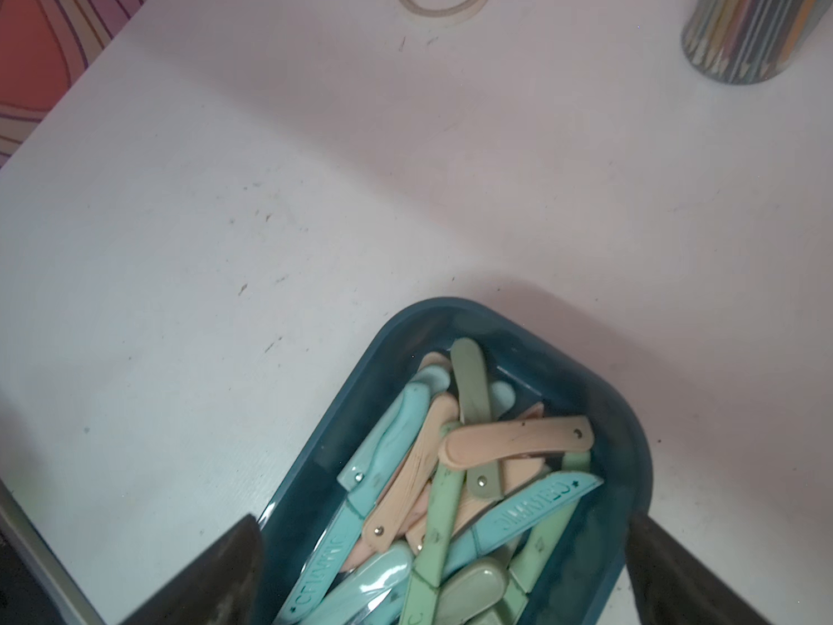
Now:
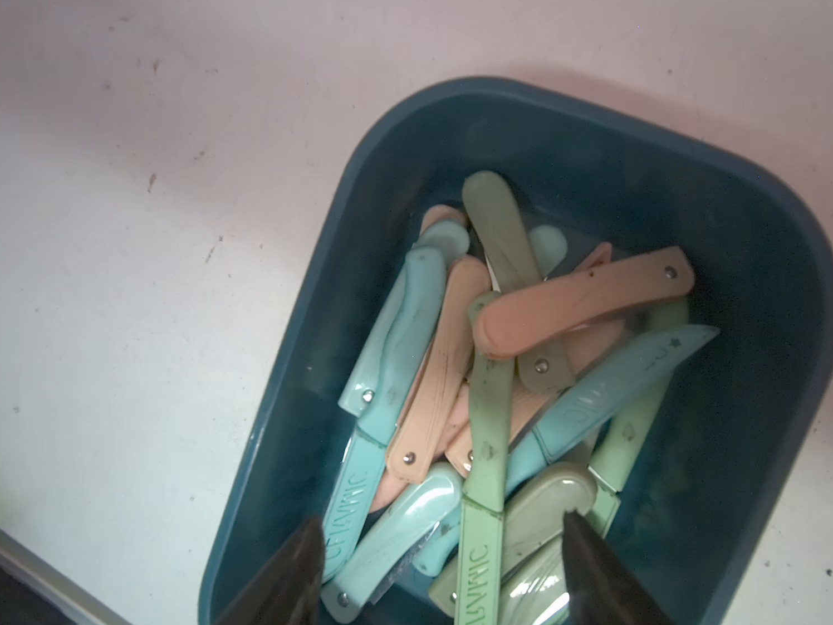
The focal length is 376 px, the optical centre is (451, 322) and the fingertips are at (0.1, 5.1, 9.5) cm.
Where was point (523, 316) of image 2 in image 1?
[473, 444]
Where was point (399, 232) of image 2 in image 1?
[404, 364]
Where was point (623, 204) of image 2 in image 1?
[553, 380]
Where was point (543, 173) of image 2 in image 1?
[504, 346]
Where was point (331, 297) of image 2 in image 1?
[350, 404]
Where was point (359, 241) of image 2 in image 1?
[376, 370]
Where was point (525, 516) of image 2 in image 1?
[454, 595]
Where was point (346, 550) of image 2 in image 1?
[315, 599]
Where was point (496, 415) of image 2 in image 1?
[446, 510]
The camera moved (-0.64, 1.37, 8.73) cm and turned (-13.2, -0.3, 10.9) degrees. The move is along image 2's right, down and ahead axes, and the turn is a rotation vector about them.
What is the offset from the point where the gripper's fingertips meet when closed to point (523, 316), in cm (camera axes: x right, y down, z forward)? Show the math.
Same point in image 1: (473, 444)
Lens distortion: small
With the camera's turn undone = (473, 444) rotated by (13.2, 0.3, -10.9) degrees = (488, 348)
Parallax in x = 488 − 523 = -35 px
Pixels from centre = 488 − 451 = 37 px
Depth = (focal length × move right − pixels from centre × move ahead) ÷ parallax = (376 × (-0.64) − 37 × 8.73) ÷ (-35) = (-240.64 − 323.01) ÷ (-35) = -563.65 ÷ (-35) = 16.1 cm
Right of the camera = (x − centre x) × depth ÷ focal length = (523 − 451) × 16.1 ÷ 376 = 3.1 cm
Down from the camera = (y − centre y) × depth ÷ focal length = (316 − 322) × 16.1 ÷ 376 = -0.3 cm
Offset = (right, down, depth) − fingertips = (3.1, -0.3, 16.1) − (0.1, 5.1, 9.5) = (3.0, -5.4, 6.6) cm
Between the fingers? no
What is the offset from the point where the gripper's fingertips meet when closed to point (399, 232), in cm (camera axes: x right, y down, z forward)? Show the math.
Same point in image 1: (404, 364)
Lens distortion: small, but non-square pixels can throw off triangulation
Estimated depth ≈ 19.4 cm
Right of the camera ≈ -2.7 cm
Down from the camera ≈ -4.4 cm
Offset = (right, down, depth) − fingertips = (-2.7, -4.4, 19.4) − (0.1, 5.1, 9.5) = (-2.8, -9.5, 9.9) cm
Between the fingers? no
